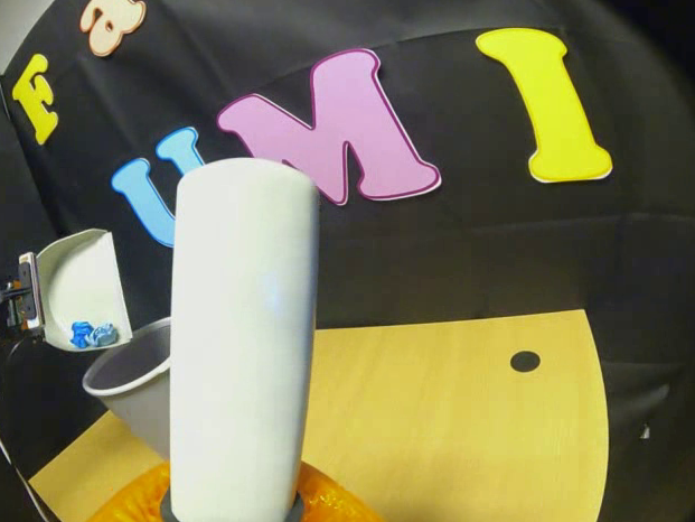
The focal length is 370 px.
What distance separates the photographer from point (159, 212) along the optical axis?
0.698 m

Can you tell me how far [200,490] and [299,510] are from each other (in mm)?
33

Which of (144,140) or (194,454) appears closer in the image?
(194,454)

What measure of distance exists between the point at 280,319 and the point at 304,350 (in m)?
0.013

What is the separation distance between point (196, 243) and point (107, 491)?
68.9cm

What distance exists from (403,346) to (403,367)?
6.2 centimetres

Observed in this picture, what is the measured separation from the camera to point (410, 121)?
0.509 meters

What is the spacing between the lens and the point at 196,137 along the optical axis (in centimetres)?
59.4

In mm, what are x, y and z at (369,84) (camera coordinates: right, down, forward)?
(59, -303, 491)

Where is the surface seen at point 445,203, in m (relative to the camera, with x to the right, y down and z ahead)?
(0.165, -0.107, 0.564)

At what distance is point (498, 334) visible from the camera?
24.11 inches

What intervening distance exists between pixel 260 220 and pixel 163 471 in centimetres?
10.5

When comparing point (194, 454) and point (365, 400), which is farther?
point (365, 400)

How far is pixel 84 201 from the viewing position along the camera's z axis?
0.735 meters

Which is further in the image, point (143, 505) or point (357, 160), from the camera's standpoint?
point (357, 160)

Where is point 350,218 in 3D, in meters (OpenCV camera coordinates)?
(0.008, -0.081, 0.617)

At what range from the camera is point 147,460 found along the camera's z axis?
1.617ft

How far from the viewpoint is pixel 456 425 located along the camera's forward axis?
17.92 inches

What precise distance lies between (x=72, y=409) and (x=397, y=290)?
3.215 ft

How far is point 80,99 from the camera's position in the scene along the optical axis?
0.589 m

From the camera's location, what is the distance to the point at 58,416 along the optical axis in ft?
2.240
